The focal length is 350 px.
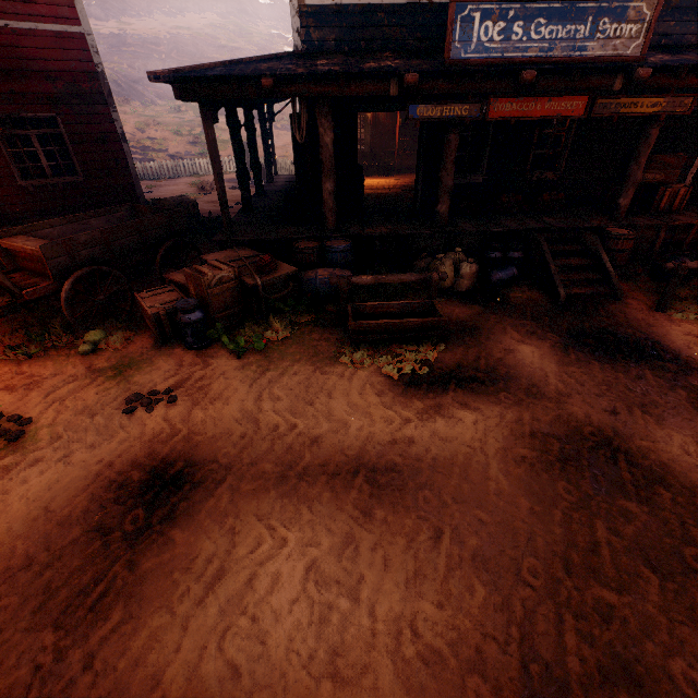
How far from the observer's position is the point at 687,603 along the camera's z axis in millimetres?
2656

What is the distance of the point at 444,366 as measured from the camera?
520 centimetres

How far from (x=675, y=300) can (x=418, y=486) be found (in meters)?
6.96

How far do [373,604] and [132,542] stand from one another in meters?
2.19

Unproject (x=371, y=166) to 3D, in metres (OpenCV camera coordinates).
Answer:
(0.94, -7.66, 14.63)

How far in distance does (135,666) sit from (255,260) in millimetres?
5780

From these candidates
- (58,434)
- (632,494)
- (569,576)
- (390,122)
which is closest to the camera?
(569,576)

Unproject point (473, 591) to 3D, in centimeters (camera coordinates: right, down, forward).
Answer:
(98, 191, 274)

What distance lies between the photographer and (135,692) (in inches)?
90.8

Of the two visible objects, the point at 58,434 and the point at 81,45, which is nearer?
the point at 58,434

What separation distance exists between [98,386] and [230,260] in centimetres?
312

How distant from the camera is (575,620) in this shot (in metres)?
2.58

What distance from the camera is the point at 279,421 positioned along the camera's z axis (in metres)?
4.30

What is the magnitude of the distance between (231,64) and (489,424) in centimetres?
747

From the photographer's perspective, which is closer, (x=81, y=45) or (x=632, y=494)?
(x=632, y=494)

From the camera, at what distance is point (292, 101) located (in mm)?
6227

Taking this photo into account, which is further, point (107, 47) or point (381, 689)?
point (107, 47)

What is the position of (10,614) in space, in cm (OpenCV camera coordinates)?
(-261, 205, 269)

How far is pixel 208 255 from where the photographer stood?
708 cm

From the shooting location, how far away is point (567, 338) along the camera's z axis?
5777mm

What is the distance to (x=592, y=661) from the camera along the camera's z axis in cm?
238

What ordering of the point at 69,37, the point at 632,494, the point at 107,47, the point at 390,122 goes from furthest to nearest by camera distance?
the point at 107,47
the point at 390,122
the point at 69,37
the point at 632,494

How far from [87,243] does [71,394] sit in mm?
2578
